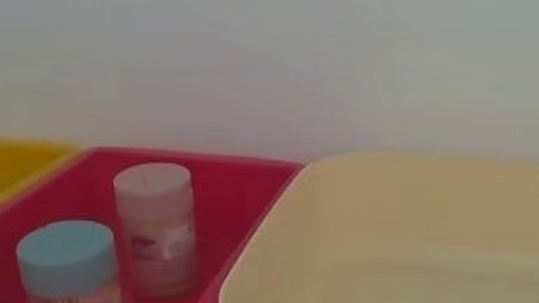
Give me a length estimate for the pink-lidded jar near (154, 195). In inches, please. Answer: roughly 3.4 inches
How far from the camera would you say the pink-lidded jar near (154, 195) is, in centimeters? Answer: roughly 42.3 centimeters
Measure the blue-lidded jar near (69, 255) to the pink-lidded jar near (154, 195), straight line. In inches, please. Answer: roughly 3.3 inches
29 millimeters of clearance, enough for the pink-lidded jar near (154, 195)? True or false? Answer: false
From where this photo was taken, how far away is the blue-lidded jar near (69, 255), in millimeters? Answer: roughly 350 millimeters
